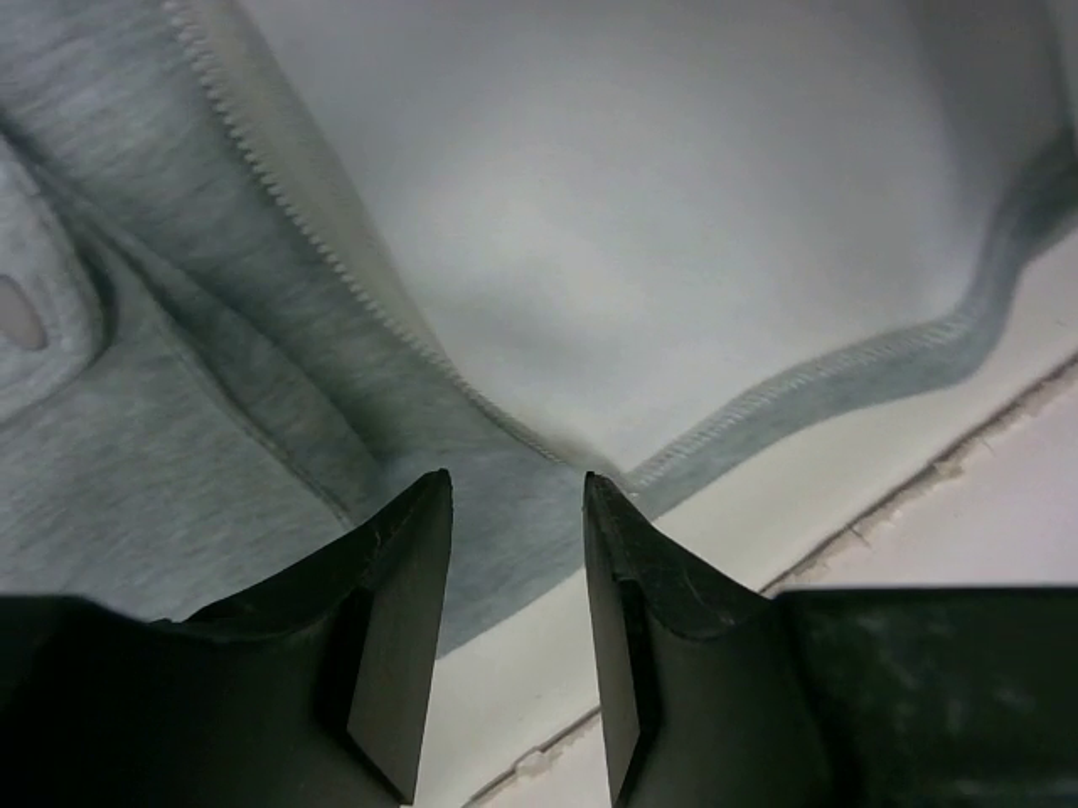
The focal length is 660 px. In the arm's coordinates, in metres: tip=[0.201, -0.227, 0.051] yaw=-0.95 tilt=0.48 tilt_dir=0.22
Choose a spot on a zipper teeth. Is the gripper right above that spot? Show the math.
Zipper teeth: at (304, 219)
Spot straight below the gripper: (490, 410)
Gap right in the picture ≈ -0.042 m
Gap up in the picture ≈ 0.055 m
Picture right, in the arm's axes = (cos(yaw), sin(yaw)) = (cos(-0.95), sin(-0.95)) = (0.582, -0.813)
Picture up, in the arm's axes = (-sin(yaw), cos(yaw)) = (0.813, 0.582)
Move = gap right × picture right + gap up × picture up = -0.042 × (0.582, -0.813) + 0.055 × (0.813, 0.582) = (0.020, 0.066) m
Goal = tip + move = (0.201, -0.227) + (0.020, 0.066) = (0.221, -0.161) m
Length of the move = √(0.020² + 0.066²) = 0.069 m
Lined up (within 0.02 m)? 0.069 ≥ 0.02, so no
